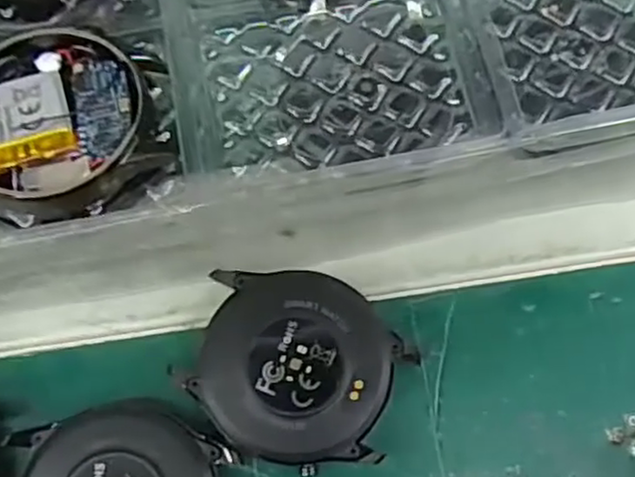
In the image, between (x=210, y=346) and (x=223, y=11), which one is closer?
(x=210, y=346)

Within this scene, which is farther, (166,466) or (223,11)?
(223,11)

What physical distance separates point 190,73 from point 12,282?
0.065 m

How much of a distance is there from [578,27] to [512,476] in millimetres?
115

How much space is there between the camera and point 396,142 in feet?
0.543

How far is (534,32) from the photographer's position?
0.176 m

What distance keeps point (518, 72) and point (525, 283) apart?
53 mm

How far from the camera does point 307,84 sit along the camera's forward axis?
0.174 m

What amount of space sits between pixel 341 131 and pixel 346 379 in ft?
0.197

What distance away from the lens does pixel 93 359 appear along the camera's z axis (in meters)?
0.167

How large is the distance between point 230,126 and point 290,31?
32 millimetres

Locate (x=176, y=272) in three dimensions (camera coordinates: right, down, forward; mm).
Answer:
(-33, 8, 163)

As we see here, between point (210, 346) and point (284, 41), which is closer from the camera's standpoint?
point (210, 346)

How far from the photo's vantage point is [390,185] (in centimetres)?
16.5

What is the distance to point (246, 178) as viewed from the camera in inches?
6.41

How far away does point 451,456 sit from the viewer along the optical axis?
0.160 metres

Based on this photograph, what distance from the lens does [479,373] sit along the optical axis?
0.166 meters

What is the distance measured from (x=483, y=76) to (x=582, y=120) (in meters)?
0.027

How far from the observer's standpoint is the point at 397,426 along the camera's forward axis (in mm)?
161

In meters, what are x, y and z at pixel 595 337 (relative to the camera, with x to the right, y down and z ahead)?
(0.071, 0.025, 0.167)

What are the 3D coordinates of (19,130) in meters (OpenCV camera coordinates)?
(-0.068, -0.024, 0.161)
